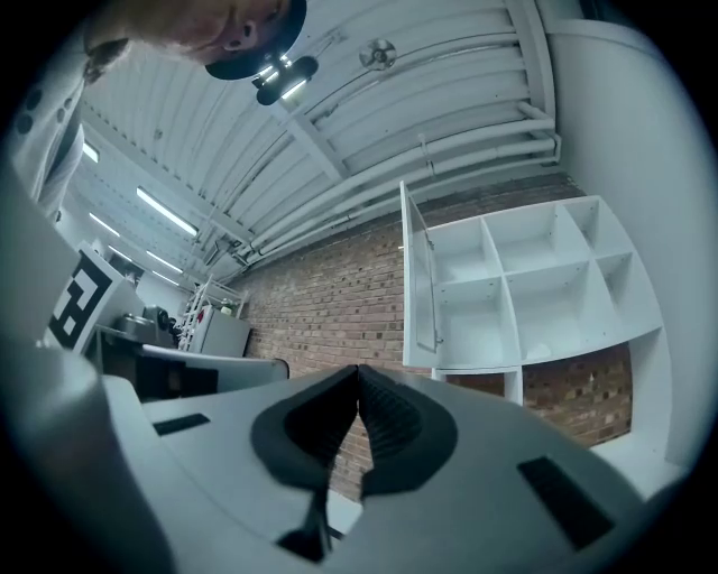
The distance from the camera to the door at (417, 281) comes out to 0.4 m.
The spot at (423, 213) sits 1.2 m from the camera.
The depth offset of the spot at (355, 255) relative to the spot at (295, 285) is -0.3 m.
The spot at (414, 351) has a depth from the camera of 0.3 m.
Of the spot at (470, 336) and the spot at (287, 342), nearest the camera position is the spot at (470, 336).
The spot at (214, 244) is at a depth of 2.3 m.
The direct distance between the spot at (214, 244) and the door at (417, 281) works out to 3.3 m.
